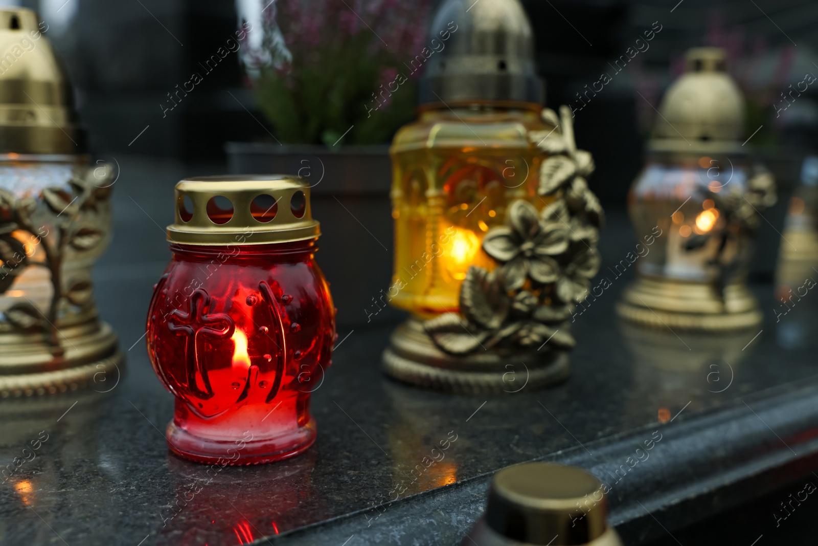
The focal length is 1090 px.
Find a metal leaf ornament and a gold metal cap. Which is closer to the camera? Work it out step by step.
Metal leaf ornament: pixel (531, 259), depth: about 57.4 cm
Gold metal cap: pixel (243, 210), depth: about 47.0 cm
Compare the depths: 47.0 < 57.4
Closer: gold metal cap
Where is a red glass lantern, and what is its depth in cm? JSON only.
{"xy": [241, 320], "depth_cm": 47.6}
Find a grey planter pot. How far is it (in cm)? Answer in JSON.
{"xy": [340, 219], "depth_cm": 69.4}
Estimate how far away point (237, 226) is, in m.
0.471
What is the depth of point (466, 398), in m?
0.587
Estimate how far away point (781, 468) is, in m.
0.556
